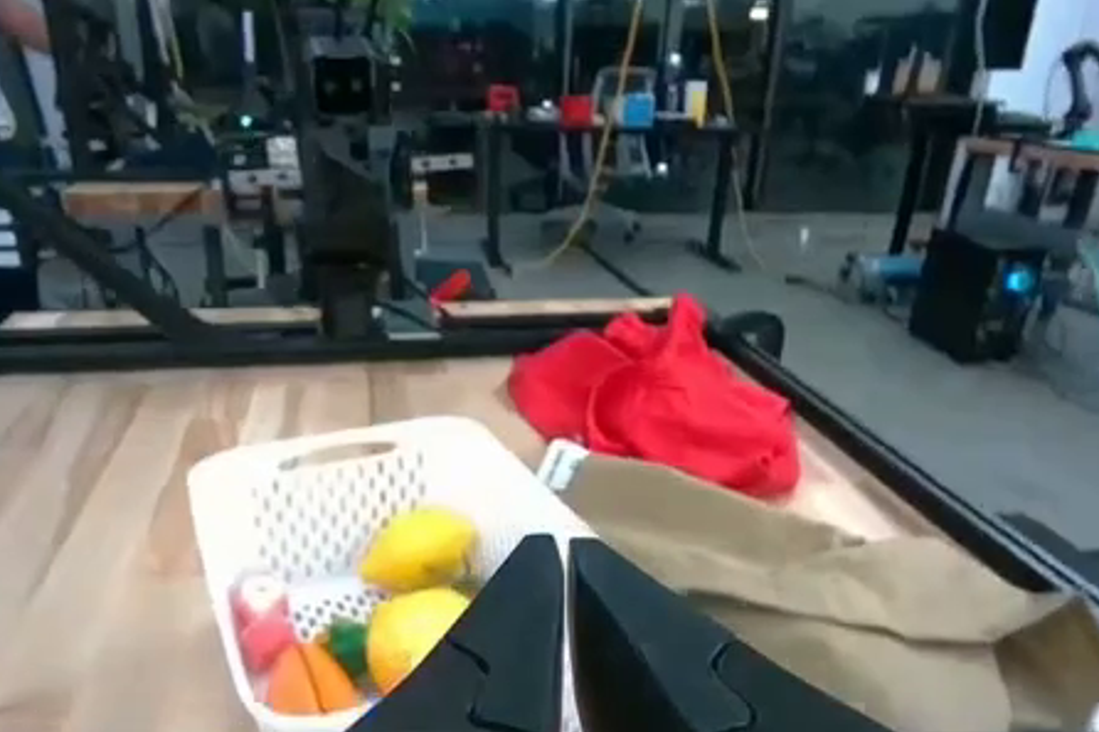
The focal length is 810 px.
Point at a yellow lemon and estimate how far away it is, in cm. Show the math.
Pixel: (420, 545)
Edges: (360, 559), (476, 536)
Size in pixels = √((476 - 360)² + (559 - 536)²) = 118 px
Actual size ≈ 6.2 cm
Depth = focal length × actual size / size in pixels = 810 × 6.2 / 118 = 42.6 cm
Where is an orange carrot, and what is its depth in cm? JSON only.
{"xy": [319, 669], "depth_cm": 32.8}
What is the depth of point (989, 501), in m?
2.39
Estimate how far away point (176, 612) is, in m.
0.41
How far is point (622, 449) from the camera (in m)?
0.57
